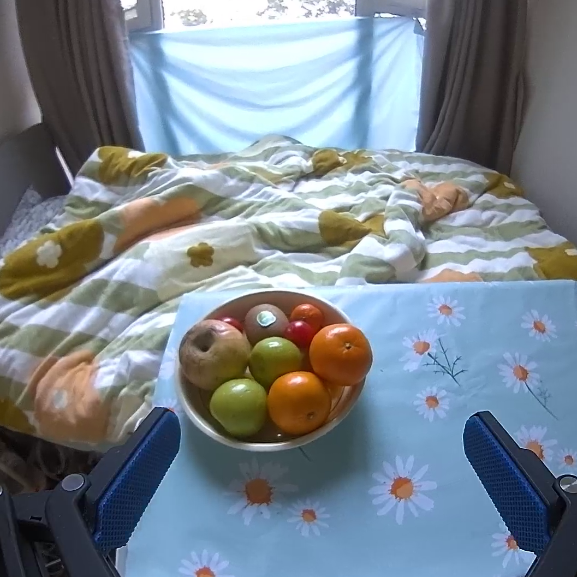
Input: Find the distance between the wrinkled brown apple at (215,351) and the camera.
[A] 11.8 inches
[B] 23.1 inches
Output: [A] 11.8 inches
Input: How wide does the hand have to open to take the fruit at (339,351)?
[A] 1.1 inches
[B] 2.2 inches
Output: [B] 2.2 inches
